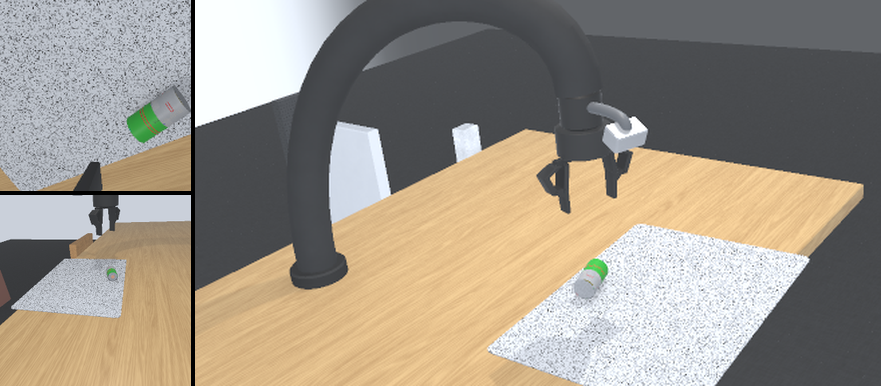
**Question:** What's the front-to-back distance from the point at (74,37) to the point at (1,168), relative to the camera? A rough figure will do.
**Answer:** Roughly 9 centimetres.

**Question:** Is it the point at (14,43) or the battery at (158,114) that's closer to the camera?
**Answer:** The battery at (158,114).

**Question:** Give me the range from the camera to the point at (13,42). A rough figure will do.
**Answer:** Roughly 28 centimetres.

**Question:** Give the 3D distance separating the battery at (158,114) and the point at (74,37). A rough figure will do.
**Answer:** Roughly 11 centimetres.

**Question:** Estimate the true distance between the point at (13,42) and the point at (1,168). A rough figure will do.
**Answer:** Roughly 16 centimetres.

